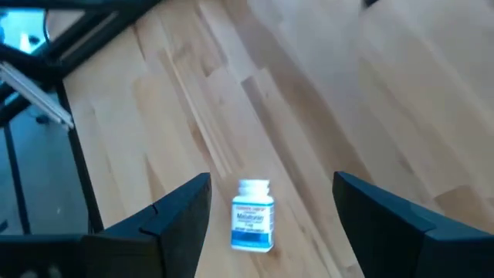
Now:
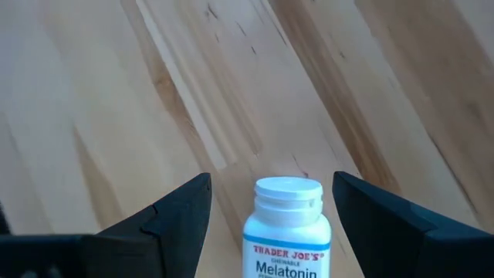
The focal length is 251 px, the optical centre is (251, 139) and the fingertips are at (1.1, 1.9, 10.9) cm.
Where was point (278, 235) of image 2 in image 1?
[247, 200]
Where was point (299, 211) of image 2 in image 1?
[257, 190]
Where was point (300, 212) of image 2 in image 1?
[256, 189]
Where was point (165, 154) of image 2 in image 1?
[195, 170]
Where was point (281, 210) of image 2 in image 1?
[249, 189]
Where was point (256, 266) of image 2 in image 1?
[237, 215]
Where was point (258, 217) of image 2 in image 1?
[239, 194]
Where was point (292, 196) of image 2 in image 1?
[253, 182]
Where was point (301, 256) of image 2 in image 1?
[256, 209]
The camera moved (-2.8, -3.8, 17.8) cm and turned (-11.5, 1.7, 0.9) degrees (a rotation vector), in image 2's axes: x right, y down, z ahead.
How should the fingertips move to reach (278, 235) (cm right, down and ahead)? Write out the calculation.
In image 1: (247, 200)
Lens distortion: small
With the camera's turn undone = (247, 200) rotated by (11.5, -1.7, -0.9) degrees = (240, 149)
Parallax in y = 149 - 235 = -86 px
Pixels from centre = 149 - 139 = 10 px
Depth = (focal length * move down - pixels from centre * move ahead) / parallax = (251 * (-3.8) - 10 * 17.8) / (-86) = (-953.8 - 178) / (-86) = -1131.8 / (-86) = 13.2 cm
Right of the camera = (x - centre x) * depth / focal length = (278 - 251) * 13.2 / 251 = 1.4 cm
Down from the camera = (y - centre y) * depth / focal length = (235 - 139) * 13.2 / 251 = 5.0 cm
Offset = (right, down, depth) - fingertips = (1.4, 5.0, 13.2) - (1.1, 1.9, 10.9) = (0.3, 3.1, 2.3) cm
Would closing now pinch that exact spot? no
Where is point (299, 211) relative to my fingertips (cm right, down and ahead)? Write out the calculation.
In image 1: (257, 190)
Lens distortion: small
With the camera's turn undone = (257, 190) rotated by (11.5, -1.7, -0.9) degrees = (250, 139)
Parallax in y = 139 - 211 = -72 px
Pixels from centre = 139 - 139 = 0 px
Depth = (focal length * move down - pixels from centre * move ahead) / parallax = (251 * (-3.8) - 0 * 17.8) / (-72) = (-953.8 - 0) / (-72) = -953.8 / (-72) = 13.2 cm
Right of the camera = (x - centre x) * depth / focal length = (299 - 251) * 13.2 / 251 = 2.5 cm
Down from the camera = (y - centre y) * depth / focal length = (211 - 139) * 13.2 / 251 = 3.8 cm
Offset = (right, down, depth) - fingertips = (2.5, 3.8, 13.2) - (1.1, 1.9, 10.9) = (1.4, 1.9, 2.3) cm
Would closing now pinch that exact spot? no
